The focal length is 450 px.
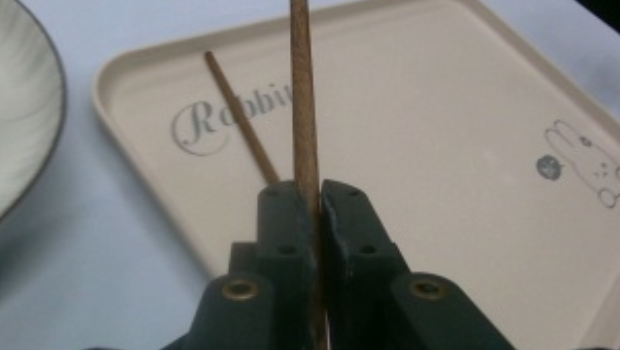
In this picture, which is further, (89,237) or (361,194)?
(89,237)

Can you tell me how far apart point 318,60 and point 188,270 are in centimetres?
17.3

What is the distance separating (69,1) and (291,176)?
159 mm

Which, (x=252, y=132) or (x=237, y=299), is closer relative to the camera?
(x=237, y=299)

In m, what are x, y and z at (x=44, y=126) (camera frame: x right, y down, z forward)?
(-0.103, -0.019, 0.165)

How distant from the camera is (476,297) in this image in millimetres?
240

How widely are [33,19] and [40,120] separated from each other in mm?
51

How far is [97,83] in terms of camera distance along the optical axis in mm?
202

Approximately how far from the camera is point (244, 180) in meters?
0.219

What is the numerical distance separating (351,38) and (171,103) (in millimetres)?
156

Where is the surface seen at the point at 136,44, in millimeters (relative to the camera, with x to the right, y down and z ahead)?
(-97, -73, 243)

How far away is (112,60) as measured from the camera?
8.38 inches

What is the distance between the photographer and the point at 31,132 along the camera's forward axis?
0.167m

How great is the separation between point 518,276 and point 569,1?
17.42 inches

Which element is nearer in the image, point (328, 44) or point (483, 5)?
point (328, 44)

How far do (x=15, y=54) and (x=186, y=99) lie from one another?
81 mm

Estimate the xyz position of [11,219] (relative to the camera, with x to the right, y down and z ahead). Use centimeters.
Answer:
(-11.7, 1.7, 16.3)

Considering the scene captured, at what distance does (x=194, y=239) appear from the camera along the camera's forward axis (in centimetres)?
18.2

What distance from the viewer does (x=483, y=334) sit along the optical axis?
0.206 ft

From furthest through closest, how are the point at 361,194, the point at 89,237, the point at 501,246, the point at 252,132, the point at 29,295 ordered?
1. the point at 501,246
2. the point at 252,132
3. the point at 89,237
4. the point at 29,295
5. the point at 361,194

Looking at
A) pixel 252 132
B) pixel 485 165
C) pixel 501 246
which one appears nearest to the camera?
pixel 252 132

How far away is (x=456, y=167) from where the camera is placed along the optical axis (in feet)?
0.965

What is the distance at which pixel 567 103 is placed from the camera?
40.8 centimetres
